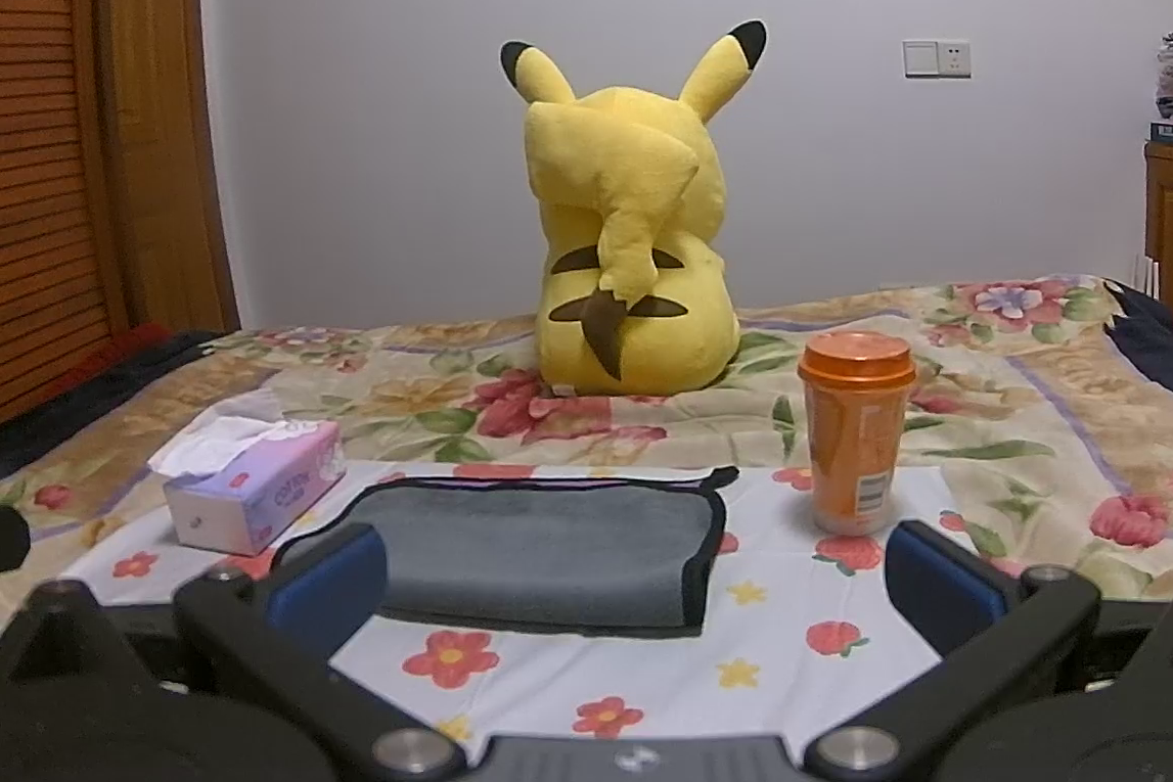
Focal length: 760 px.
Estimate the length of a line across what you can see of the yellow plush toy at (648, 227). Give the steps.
Physical span ≈ 35.9 cm
Opposite edges: (637, 89), (663, 393)
Span in pixels = √((663 − 637)² + (393 − 89)²) = 305 px
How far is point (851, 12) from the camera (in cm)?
164.3
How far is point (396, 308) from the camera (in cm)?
200.5
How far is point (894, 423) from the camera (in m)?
0.495
